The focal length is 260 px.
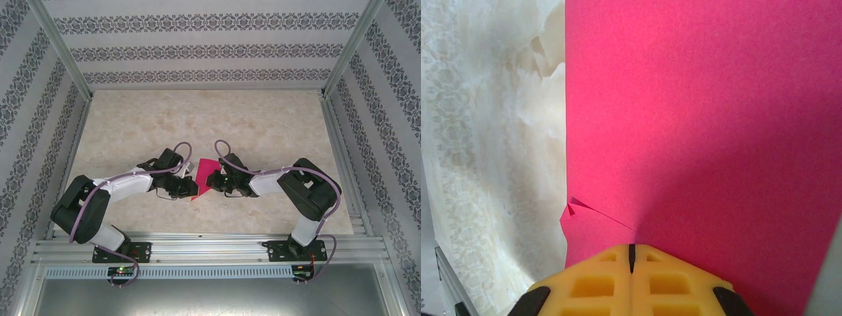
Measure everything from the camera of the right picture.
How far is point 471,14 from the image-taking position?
18.6 cm

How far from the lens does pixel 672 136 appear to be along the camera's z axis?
0.08 m

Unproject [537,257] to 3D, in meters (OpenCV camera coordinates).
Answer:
(-0.060, 0.061, 0.164)

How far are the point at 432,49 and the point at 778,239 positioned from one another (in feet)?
1.24

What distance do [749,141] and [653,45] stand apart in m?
0.04

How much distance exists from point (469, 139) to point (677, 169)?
0.747 feet

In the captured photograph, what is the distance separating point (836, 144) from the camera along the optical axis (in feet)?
0.16

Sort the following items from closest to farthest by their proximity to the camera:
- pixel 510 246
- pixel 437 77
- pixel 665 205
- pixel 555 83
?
pixel 665 205
pixel 555 83
pixel 510 246
pixel 437 77

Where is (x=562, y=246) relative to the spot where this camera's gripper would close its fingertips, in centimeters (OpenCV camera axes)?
(-3.7, 1.0, 4.4)

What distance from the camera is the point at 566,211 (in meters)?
0.13

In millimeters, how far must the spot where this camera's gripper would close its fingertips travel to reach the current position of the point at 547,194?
69

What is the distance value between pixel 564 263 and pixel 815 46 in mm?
139

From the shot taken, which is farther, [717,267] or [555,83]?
[555,83]

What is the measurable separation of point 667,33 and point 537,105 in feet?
0.28

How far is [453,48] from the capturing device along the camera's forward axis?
9.24 inches

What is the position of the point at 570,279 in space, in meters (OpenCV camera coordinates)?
(-0.016, 0.031, 0.067)

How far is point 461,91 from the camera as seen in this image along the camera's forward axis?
0.774 ft

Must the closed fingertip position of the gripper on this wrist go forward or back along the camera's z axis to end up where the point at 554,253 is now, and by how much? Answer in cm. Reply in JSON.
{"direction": "forward", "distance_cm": 5.3}

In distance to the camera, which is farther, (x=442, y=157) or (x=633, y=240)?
(x=442, y=157)

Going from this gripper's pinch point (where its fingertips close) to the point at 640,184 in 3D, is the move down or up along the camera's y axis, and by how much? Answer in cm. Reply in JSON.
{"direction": "up", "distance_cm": 2.7}

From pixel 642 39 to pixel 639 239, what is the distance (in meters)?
0.07

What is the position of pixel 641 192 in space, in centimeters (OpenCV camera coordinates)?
(0.3, 1.1, 9.1)

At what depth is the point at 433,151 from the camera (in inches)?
15.28

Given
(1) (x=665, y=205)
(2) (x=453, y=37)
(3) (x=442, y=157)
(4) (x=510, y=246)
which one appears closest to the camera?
(1) (x=665, y=205)

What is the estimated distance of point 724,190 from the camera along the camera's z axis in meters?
0.07

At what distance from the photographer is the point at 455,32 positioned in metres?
0.22

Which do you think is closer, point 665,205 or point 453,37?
point 665,205
